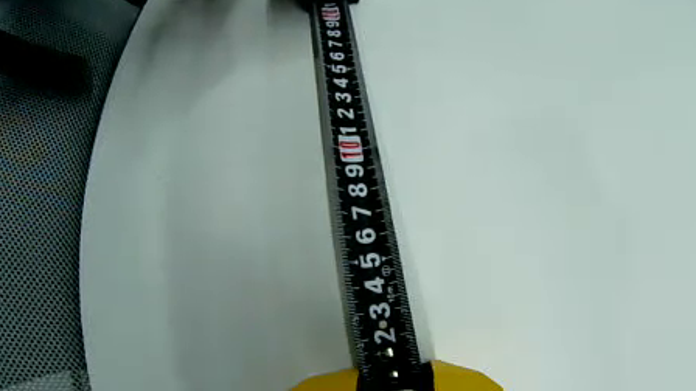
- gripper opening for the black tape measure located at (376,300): 2.2cm.
